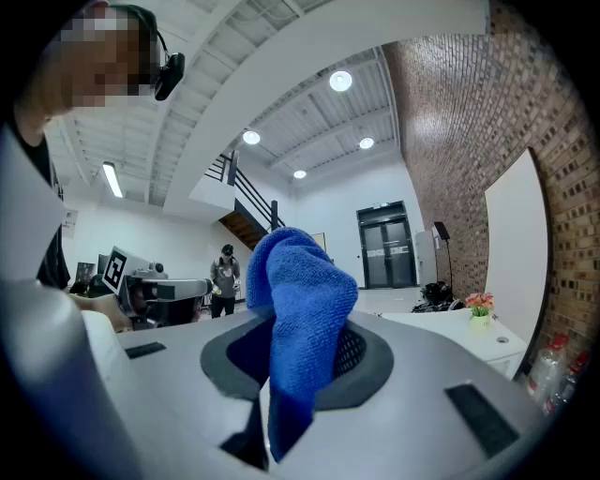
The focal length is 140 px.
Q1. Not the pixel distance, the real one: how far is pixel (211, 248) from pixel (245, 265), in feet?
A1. The real-world distance between pixel (211, 248) and pixel (245, 265) is approximately 4.3 feet.

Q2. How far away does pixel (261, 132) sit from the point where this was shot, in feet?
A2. From the look of it, pixel (261, 132) is 15.1 feet from the camera.

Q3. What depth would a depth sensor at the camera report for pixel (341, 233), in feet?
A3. The distance between the lens and pixel (341, 233) is 19.5 feet.

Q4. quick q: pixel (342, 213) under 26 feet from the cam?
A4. Yep

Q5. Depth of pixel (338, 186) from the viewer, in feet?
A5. Relative to the camera, pixel (338, 186) sits at a depth of 20.4 feet.

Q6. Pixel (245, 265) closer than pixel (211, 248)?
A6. Nope

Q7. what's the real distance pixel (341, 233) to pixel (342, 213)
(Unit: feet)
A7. distance from pixel (341, 233) to pixel (342, 213) is roughly 3.0 feet

